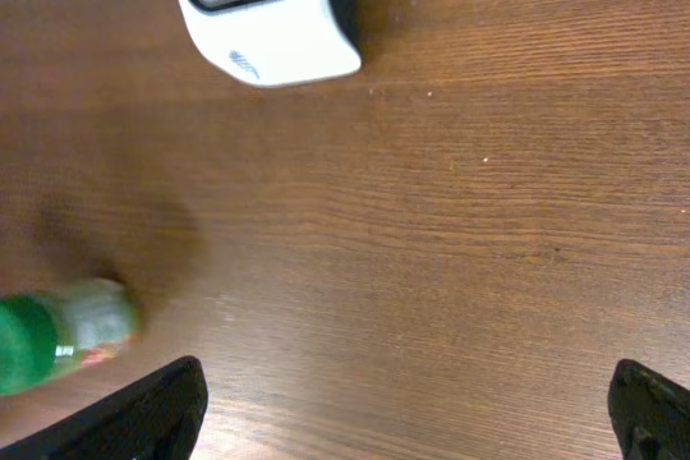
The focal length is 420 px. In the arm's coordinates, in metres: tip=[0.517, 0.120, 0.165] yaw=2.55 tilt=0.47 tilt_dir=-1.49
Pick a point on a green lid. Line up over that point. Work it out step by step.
Green lid: at (27, 325)
Going straight down, the gripper lands at: (489, 268)
Gap right in the picture ≈ -0.297 m
Gap up in the picture ≈ -0.043 m
Picture right, in the arm's axes = (cos(yaw), sin(yaw)) = (cos(2.55), sin(2.55)) = (-0.830, 0.558)
Picture up, in the arm's axes = (-sin(yaw), cos(yaw)) = (-0.558, -0.830)
Move = gap right × picture right + gap up × picture up = -0.297 × (-0.830, 0.558) + (-0.043) × (-0.558, -0.830) = (0.271, -0.130) m
Target = tip + move = (0.517, 0.120) + (0.271, -0.130) = (0.788, -0.010) m
Length of the move = √(0.271² + (-0.130)²) = 0.301 m
Already lined up (within 0.02 m)? 0.301 ≥ 0.02, so no
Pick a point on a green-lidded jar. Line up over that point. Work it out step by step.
Green-lidded jar: at (69, 326)
Going straight down, the gripper lands at: (489, 268)
Gap right in the picture ≈ -0.290 m
Gap up in the picture ≈ -0.050 m
Picture right, in the arm's axes = (cos(yaw), sin(yaw)) = (cos(2.55), sin(2.55)) = (-0.830, 0.558)
Picture up, in the arm's axes = (-sin(yaw), cos(yaw)) = (-0.558, -0.830)
Move = gap right × picture right + gap up × picture up = -0.290 × (-0.830, 0.558) + (-0.050) × (-0.558, -0.830) = (0.269, -0.120) m
Target = tip + move = (0.517, 0.120) + (0.269, -0.120) = (0.786, 0.000) m
Length of the move = √(0.269² + (-0.120)²) = 0.295 m
Already lined up (within 0.02 m)? 0.295 ≥ 0.02, so no
